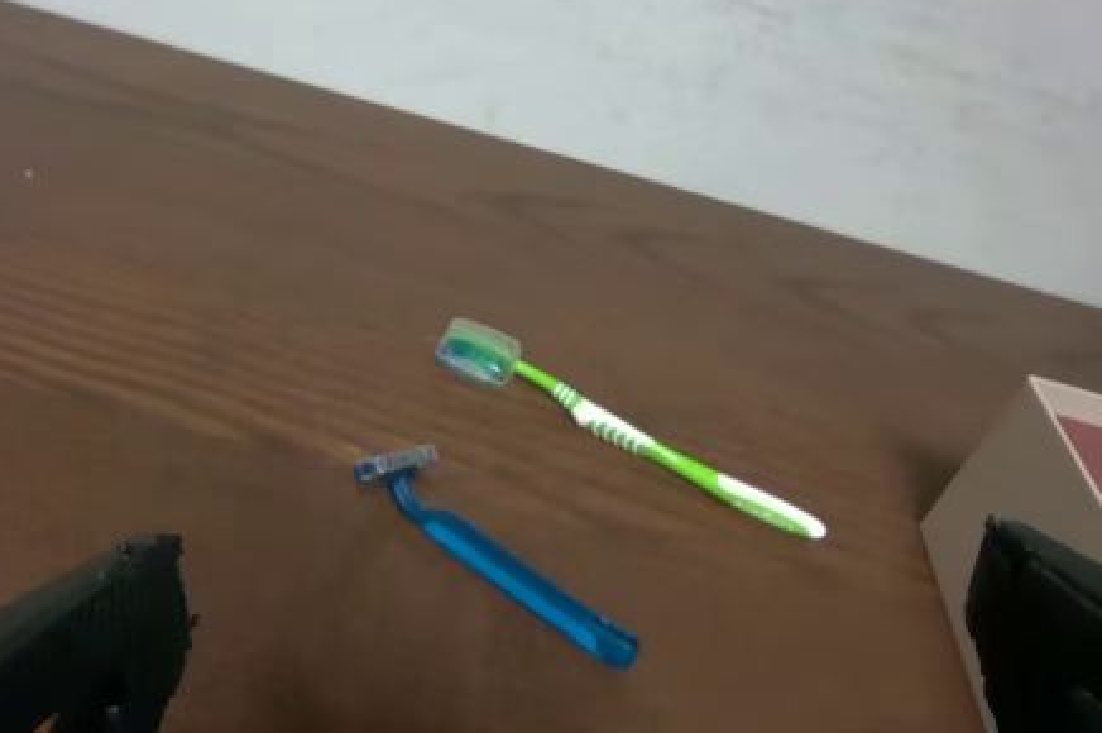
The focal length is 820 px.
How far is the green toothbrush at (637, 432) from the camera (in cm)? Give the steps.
Physical size ~ 18.4 cm
Edges: (446, 337), (826, 526)
Apparent size = sqrt((826 - 446)**2 + (526 - 337)**2) = 424 px
Distance from the camera = focal length * physical size / apparent size = 820 * 18.4 / 424 = 35.6 cm
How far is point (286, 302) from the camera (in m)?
0.388
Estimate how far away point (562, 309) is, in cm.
44.7
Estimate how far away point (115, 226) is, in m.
0.400
